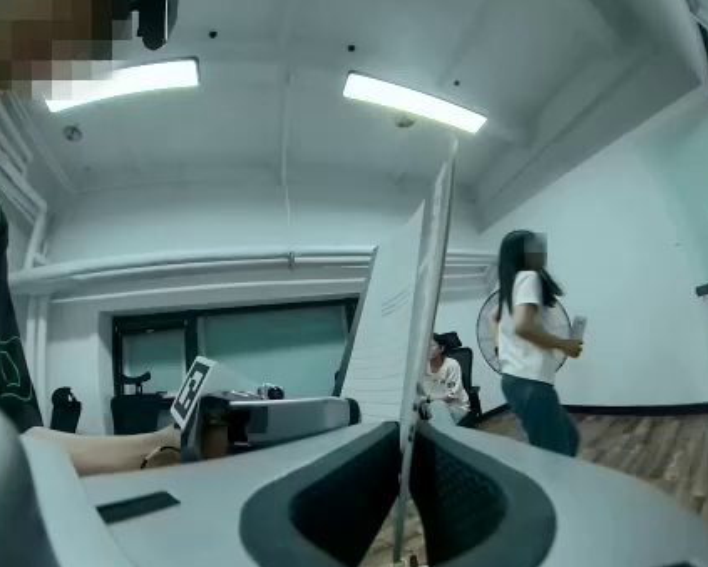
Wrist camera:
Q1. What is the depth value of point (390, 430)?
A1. 0.09 m.

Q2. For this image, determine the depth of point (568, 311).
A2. 1.91 m.

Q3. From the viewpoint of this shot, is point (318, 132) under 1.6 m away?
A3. No.

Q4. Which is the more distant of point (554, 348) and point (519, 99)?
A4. Point (519, 99).

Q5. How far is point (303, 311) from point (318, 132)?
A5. 1.86 m.

